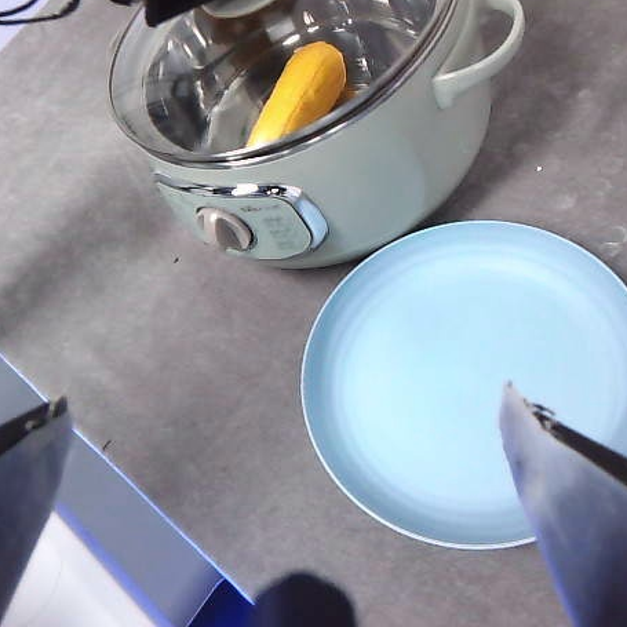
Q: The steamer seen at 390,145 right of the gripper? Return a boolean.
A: true
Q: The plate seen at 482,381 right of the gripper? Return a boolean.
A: true
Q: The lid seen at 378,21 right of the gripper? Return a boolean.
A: true
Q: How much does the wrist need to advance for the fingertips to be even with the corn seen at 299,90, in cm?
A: 34.9 cm
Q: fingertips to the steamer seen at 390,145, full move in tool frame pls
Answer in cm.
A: right by 5.8 cm, up by 2.3 cm, forward by 25.1 cm
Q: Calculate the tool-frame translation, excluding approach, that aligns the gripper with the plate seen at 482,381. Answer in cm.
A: right by 11.6 cm, down by 11.2 cm
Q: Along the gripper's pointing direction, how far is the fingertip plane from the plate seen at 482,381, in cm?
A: 21.5 cm
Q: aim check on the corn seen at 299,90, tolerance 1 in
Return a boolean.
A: false
